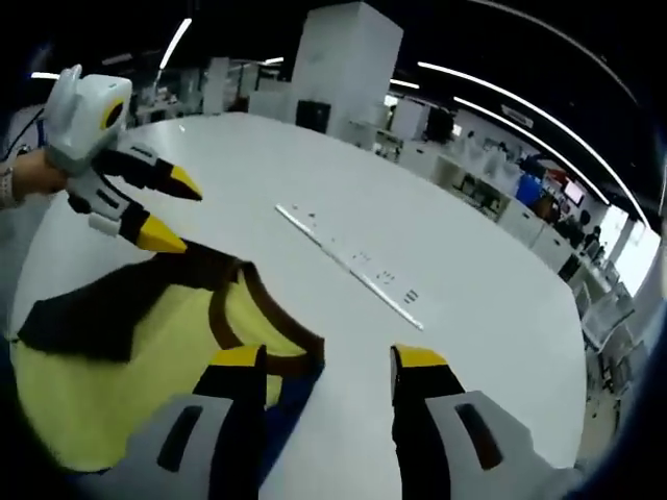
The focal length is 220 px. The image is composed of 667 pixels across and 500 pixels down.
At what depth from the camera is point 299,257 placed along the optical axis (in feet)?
0.92

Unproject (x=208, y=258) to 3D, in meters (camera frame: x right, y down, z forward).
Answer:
(-0.138, 0.010, 0.227)

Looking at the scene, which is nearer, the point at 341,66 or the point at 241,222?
the point at 241,222

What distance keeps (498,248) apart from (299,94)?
3.13 m

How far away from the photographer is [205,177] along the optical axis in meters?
0.42

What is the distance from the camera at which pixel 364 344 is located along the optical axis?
0.20 meters

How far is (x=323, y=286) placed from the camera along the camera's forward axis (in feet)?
0.82

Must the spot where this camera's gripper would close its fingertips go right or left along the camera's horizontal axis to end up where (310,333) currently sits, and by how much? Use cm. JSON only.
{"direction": "left", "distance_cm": 2.8}

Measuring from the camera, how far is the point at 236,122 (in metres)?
1.03

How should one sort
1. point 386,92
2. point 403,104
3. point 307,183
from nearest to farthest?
point 307,183 → point 403,104 → point 386,92

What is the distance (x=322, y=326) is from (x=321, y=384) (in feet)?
0.20

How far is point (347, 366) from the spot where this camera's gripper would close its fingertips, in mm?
73

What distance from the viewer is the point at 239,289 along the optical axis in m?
0.21

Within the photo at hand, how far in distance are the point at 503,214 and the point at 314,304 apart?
2023 millimetres

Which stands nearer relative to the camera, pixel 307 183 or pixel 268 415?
pixel 268 415

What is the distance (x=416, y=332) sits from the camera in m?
0.22

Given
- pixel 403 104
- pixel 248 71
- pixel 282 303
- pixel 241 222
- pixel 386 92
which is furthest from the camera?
pixel 248 71

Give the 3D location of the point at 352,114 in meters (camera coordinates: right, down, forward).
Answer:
(0.304, -1.759, 2.451)

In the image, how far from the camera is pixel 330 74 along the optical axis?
6.865 feet

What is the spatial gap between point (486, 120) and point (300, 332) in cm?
828.7

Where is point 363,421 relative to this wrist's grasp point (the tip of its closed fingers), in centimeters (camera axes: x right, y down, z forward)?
(1.7, 8.5, 1.3)

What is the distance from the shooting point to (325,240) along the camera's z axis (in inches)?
12.62

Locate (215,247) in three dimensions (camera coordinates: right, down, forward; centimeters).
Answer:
(-14.9, -0.4, 26.2)

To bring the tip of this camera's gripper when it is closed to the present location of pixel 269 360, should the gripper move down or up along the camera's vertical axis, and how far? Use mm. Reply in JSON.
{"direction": "down", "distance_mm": 38}

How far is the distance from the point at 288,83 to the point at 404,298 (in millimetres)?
3524

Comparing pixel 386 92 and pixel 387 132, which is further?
pixel 386 92

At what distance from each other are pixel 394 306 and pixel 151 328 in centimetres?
26.3
